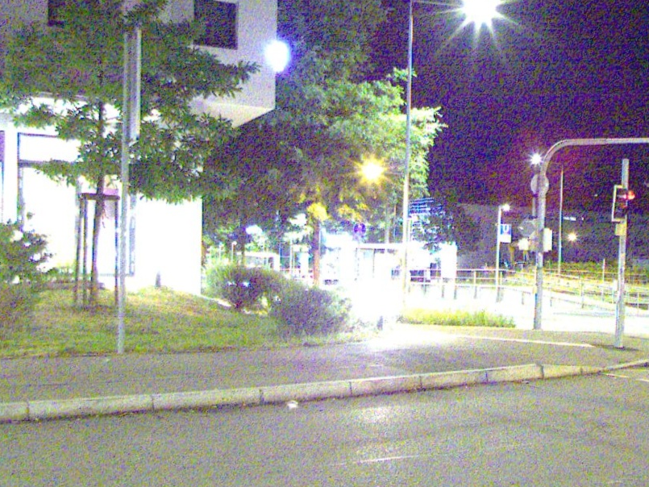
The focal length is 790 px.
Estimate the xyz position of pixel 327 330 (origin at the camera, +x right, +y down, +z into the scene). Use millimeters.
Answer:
(64, 1273, 12033)

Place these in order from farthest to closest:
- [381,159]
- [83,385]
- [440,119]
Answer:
1. [440,119]
2. [381,159]
3. [83,385]

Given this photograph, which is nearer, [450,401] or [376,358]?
[450,401]

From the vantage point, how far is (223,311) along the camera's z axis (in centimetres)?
1564

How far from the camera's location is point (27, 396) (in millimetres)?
7113

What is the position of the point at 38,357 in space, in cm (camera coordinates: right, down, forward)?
(-311, 120, 881)

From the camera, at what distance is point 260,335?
11.2 meters

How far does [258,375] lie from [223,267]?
9.15 meters

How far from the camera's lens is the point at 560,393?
344 inches

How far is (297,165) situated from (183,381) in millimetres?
23247

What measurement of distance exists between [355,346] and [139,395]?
3.87 m

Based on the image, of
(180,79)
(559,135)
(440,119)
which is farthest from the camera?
(440,119)

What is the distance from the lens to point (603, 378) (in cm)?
987

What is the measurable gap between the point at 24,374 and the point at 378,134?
76.3ft

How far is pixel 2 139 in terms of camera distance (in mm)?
19914

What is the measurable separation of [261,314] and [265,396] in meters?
6.13

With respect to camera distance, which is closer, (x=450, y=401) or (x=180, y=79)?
(x=450, y=401)

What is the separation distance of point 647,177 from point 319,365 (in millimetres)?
31623

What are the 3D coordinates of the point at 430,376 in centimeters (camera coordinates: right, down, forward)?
(127, 152, 935)

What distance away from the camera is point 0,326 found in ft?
31.8

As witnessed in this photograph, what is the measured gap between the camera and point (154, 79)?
1461 cm

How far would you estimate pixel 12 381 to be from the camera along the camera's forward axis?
7.63m

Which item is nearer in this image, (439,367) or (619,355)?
(439,367)
